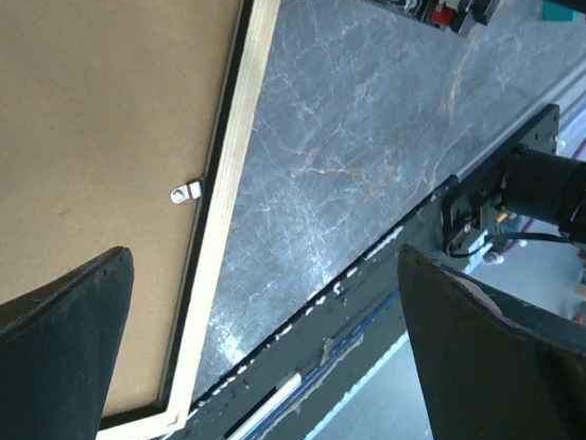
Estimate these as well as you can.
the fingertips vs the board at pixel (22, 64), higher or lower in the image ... lower
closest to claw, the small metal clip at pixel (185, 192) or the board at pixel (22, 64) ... small metal clip
